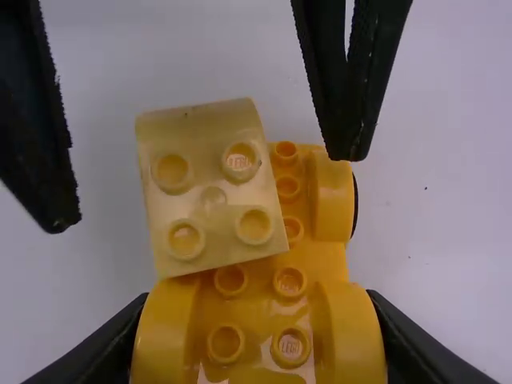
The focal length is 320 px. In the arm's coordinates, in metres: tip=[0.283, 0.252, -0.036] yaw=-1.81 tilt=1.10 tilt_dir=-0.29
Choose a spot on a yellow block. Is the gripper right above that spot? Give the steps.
Yellow block: at (212, 203)
Where the gripper would land: (259, 310)
Offset right in the image ≈ -0.015 m
Offset up in the image ≈ 0.015 m
Image right, in the arm's axes = (cos(yaw), sin(yaw)) = (cos(-1.81), sin(-1.81)) = (-0.237, -0.972)
Image up, in the arm's axes = (-sin(yaw), cos(yaw)) = (0.972, -0.237)
Move = offset right × image right + offset up × image up = -0.015 × (-0.237, -0.972) + 0.015 × (0.972, -0.237) = (0.018, 0.011) m
New position = tip + move = (0.283, 0.252) + (0.018, 0.011) = (0.301, 0.263) m
Length of the move = √(0.018² + 0.011²) = 0.021 m
Lined up (within 0.02 m)? 0.021 ≥ 0.02, so no
